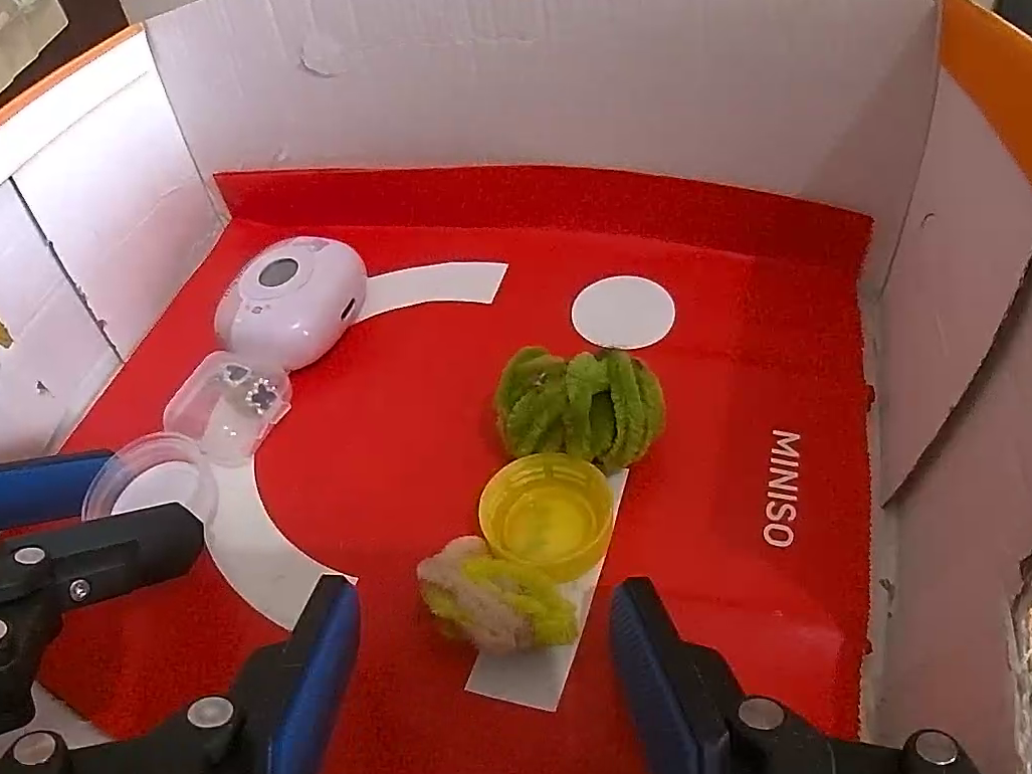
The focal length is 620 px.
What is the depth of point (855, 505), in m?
0.13
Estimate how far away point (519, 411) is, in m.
0.14
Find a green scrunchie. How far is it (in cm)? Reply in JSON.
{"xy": [588, 407], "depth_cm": 13.6}
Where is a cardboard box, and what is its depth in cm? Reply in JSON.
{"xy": [1007, 321], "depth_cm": 8.5}
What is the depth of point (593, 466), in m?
0.14
